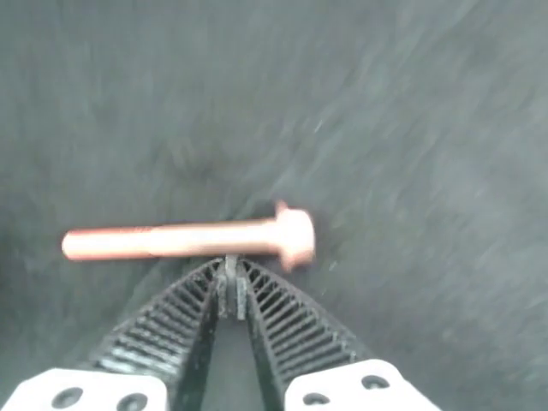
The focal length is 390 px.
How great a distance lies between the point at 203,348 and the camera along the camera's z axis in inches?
4.13

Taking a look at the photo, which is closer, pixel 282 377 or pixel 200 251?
pixel 282 377

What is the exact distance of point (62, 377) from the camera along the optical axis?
0.076m

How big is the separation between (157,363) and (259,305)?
3.2 cm

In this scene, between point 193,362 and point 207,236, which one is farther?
point 207,236

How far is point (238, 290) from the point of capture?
0.402ft

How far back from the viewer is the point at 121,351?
0.291 ft

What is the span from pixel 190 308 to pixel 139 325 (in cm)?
1.4

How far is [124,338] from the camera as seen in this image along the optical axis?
92 mm

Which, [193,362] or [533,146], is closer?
[193,362]

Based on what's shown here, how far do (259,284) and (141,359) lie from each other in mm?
42

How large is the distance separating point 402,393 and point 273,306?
0.134 ft

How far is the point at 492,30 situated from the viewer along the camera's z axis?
5.41 inches

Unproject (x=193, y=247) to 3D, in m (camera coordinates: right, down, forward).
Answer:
(-0.027, 0.018, 0.145)

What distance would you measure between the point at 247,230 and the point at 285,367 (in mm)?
66

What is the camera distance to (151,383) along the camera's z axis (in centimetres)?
7.6

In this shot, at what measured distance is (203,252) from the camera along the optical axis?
0.143 m

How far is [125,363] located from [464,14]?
152 millimetres

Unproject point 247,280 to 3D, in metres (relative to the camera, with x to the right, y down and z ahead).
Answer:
(-0.006, 0.025, 0.120)

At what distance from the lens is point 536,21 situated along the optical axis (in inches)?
5.27

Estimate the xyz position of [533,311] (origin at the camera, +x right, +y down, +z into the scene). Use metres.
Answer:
(0.099, 0.042, 0.145)
